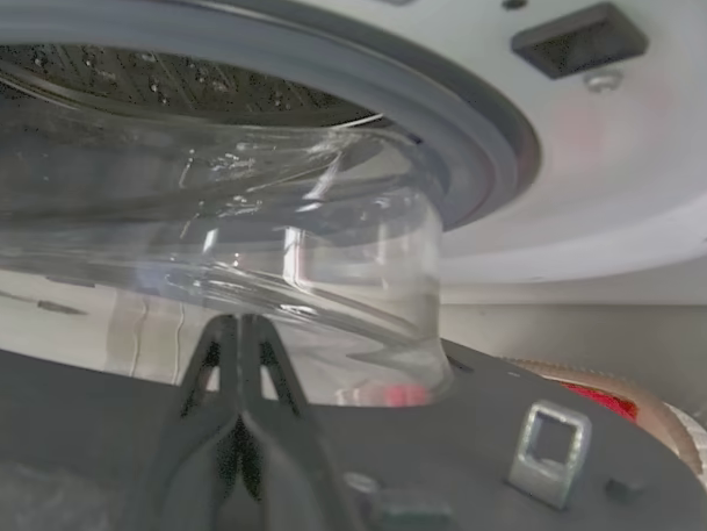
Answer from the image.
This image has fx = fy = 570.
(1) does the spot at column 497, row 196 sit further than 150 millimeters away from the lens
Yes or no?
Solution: Yes
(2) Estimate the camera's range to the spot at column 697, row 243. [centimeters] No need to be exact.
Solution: 29 centimeters
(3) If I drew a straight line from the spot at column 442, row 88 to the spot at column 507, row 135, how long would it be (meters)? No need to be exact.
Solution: 0.04 meters
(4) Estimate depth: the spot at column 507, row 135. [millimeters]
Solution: 204 millimeters
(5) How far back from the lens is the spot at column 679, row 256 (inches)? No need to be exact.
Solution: 12 inches
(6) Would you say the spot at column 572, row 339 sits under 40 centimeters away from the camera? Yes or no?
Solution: No
